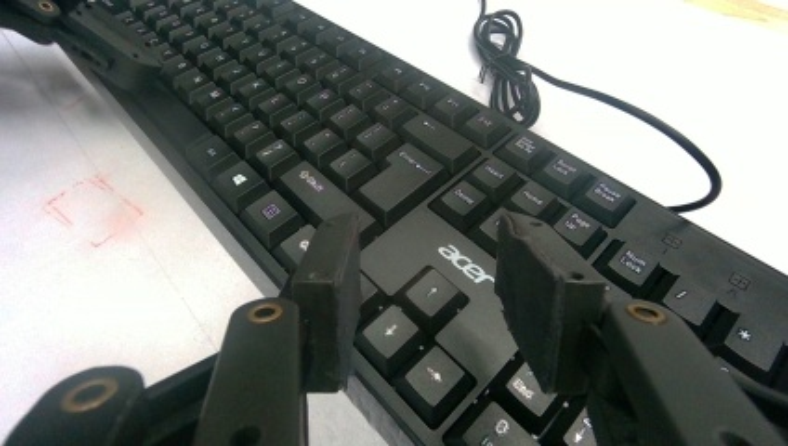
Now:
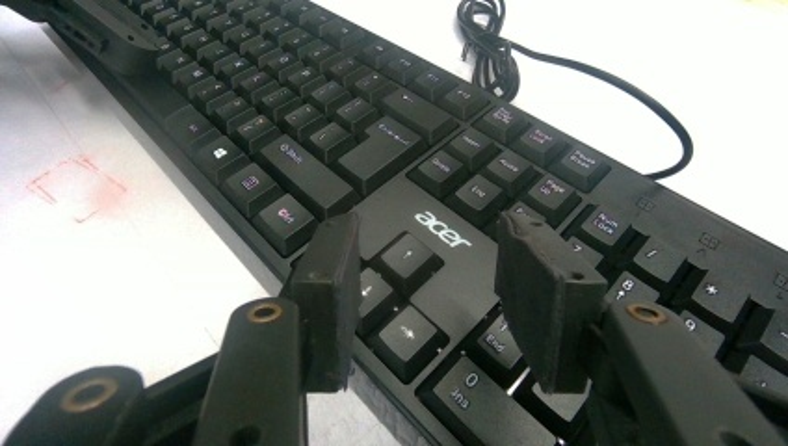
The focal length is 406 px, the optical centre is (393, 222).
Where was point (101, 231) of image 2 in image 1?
[117, 256]
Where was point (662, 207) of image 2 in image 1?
[689, 244]
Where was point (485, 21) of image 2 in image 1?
[502, 41]
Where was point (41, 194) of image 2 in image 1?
[57, 216]
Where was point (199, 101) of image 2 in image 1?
[217, 123]
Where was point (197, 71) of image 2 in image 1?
[215, 92]
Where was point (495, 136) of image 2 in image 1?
[517, 166]
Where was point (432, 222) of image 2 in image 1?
[455, 256]
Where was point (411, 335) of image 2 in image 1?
[438, 378]
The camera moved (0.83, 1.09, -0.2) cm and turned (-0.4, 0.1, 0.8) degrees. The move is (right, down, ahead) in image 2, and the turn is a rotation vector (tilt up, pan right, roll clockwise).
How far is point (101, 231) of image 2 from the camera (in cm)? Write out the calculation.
Same point in image 1: (117, 256)
Lens distortion: small
With the camera's turn undone = (117, 256) rotated by (0.4, -0.1, -0.8) degrees = (117, 257)
Parallax in y = 257 - 231 = 26 px
Pixels from centre = 257 - 222 = 35 px
Depth = (focal length * move down - pixels from centre * move ahead) / parallax = (406 * 1.09 - 35 * (-0.2)) / 26 = (442.54 - (-7)) / 26 = 449.54 / 26 = 17.3 cm
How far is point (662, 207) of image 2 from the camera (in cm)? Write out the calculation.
Same point in image 1: (689, 244)
Lens distortion: small
With the camera's turn undone = (689, 244) rotated by (0.4, -0.1, -0.8) degrees = (688, 237)
Parallax in y = 237 - 207 = 30 px
Pixels from centre = 237 - 222 = 15 px
Depth = (focal length * move down - pixels from centre * move ahead) / parallax = (406 * 1.09 - 15 * (-0.2)) / 30 = (442.54 - (-3)) / 30 = 445.54 / 30 = 14.9 cm
